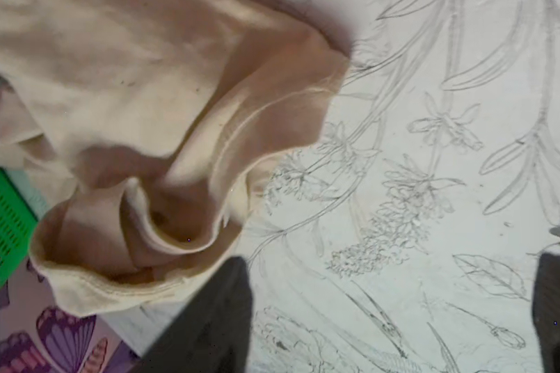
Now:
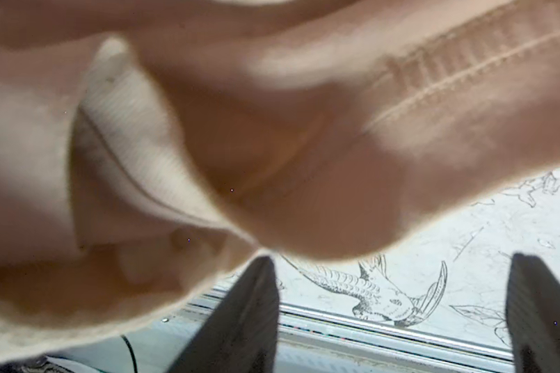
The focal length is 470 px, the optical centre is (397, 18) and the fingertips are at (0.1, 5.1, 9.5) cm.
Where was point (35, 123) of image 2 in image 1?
[110, 209]
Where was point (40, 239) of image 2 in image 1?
[120, 258]
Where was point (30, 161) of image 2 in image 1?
[111, 224]
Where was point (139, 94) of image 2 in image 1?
[141, 196]
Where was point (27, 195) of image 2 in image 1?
[112, 238]
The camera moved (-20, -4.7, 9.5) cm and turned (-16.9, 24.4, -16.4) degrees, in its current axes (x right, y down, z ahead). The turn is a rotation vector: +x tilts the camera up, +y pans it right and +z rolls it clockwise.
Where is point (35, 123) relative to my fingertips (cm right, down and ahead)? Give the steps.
Match in image 1: (110, 209)
Lens distortion: small
Without the rotation = (110, 209) rotated by (16.9, -24.4, 16.4) degrees = (-304, -45)
Disparity in x = -304 - 35 = -339 px
Pixels from centre = -304 - 397 = -701 px
Depth = (focal length * move right - pixels from centre * move ahead) / disparity = (470 * (-20) - (-701) * 9.5) / (-339) = (-9400 - (-6659.5)) / (-339) = -2740.5 / (-339) = 8.1 cm
Right of the camera = (x - centre x) * depth / focal length = (35 - 397) * 8.1 / 470 = -6.2 cm
Down from the camera = (y - centre y) * depth / focal length = (123 - 18) * 8.1 / 470 = 1.8 cm
Offset = (right, down, depth) - fingertips = (-6.2, 1.8, 8.1) - (0.1, 5.1, 9.5) = (-6.3, -3.3, -1.4) cm
Between the fingers? no
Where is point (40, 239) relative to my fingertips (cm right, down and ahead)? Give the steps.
Match in image 1: (120, 258)
Lens distortion: small
Without the rotation = (120, 258) rotated by (16.9, -24.4, 16.4) degrees = (-283, 24)
Disparity in x = -283 - 40 = -323 px
Pixels from centre = -283 - 397 = -680 px
Depth = (focal length * move right - pixels from centre * move ahead) / disparity = (470 * (-20) - (-680) * 9.5) / (-323) = (-9400 - (-6460)) / (-323) = -2940 / (-323) = 9.1 cm
Right of the camera: about -6.9 cm
Down from the camera: about 4.0 cm
Offset = (right, down, depth) - fingertips = (-6.9, 4.0, 9.1) - (0.1, 5.1, 9.5) = (-7.0, -1.1, -0.4) cm
Between the fingers? no
